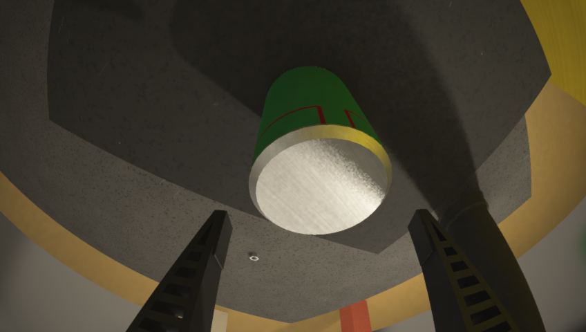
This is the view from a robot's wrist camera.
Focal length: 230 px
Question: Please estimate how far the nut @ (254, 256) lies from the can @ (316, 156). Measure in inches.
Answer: 11.5in

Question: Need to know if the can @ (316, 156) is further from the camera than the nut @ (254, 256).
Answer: No

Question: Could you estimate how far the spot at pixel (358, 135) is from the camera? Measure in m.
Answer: 0.096m

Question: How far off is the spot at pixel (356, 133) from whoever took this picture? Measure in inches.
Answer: 3.8in

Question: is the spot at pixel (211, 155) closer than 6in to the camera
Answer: No

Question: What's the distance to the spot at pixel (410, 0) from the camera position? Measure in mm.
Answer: 139mm

